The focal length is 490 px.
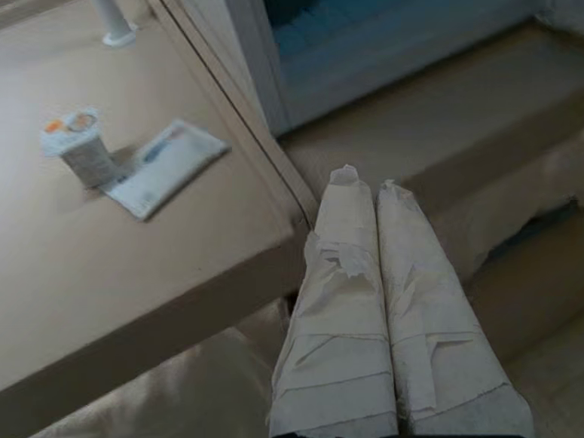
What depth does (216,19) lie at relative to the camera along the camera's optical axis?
49.1 cm

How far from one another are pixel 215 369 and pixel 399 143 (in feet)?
1.501

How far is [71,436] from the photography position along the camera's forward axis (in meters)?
0.745

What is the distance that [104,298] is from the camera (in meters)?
0.461

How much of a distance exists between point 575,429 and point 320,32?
1.051 meters

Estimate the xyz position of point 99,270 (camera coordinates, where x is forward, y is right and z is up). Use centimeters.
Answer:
(48.4, -18.3, -4.9)

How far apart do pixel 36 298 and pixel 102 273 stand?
65 millimetres

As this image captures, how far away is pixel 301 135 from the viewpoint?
0.535 meters

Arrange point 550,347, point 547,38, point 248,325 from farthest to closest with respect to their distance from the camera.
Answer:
point 550,347 > point 248,325 > point 547,38

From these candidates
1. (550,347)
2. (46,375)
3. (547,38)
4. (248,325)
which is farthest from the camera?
(550,347)

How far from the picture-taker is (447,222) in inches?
30.74

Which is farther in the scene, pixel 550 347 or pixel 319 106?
pixel 550 347

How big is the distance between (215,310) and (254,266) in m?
0.062

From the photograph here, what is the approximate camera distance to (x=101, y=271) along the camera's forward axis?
483 mm

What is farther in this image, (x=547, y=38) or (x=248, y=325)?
(x=248, y=325)

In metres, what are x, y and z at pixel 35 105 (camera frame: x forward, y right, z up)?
(0.698, -0.345, 0.154)

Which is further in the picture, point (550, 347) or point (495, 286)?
point (550, 347)

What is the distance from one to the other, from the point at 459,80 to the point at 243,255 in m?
0.309

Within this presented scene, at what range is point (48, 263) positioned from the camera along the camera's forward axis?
0.505m

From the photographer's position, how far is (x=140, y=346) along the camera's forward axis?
0.469 meters

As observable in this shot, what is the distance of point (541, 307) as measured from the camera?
1.000 m

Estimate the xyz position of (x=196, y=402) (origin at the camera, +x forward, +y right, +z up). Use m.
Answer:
(0.771, -0.148, -0.285)

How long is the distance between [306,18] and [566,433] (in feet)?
3.470
